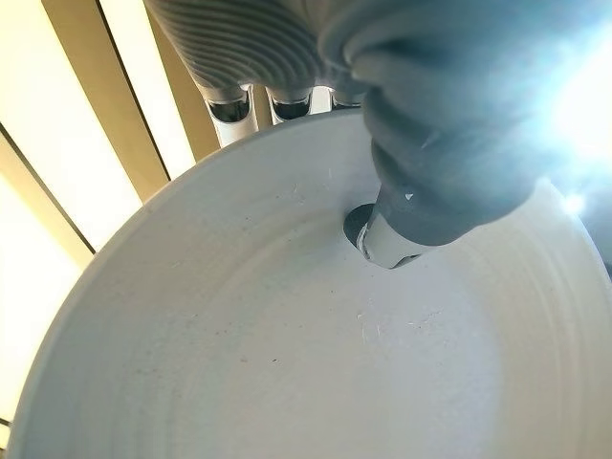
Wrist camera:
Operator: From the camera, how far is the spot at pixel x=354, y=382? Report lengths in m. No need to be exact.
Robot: 0.11 m
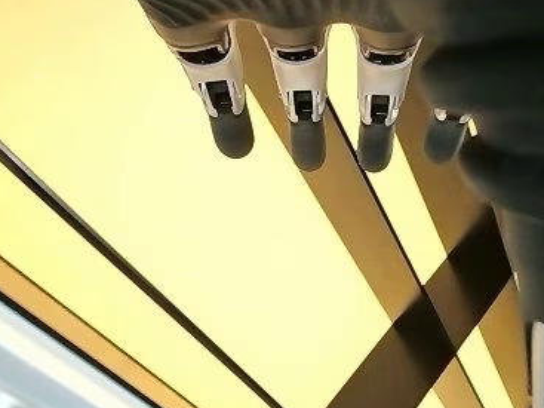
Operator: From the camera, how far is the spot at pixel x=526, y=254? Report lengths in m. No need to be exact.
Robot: 0.07 m
